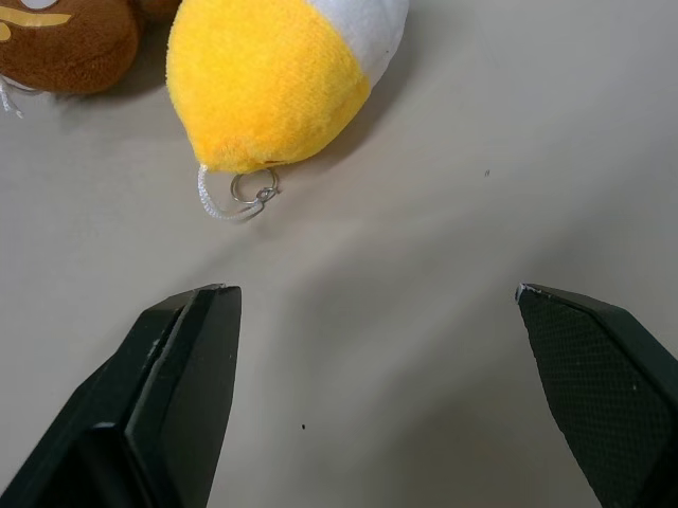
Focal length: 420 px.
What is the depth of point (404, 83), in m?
0.161
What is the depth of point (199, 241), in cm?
15.1
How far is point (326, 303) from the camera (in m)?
0.137
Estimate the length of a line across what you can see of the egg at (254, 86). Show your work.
Physical span ~ 6.3 cm
Edges: (168, 86), (372, 86)
Apparent span = 372 - 168 = 204 px
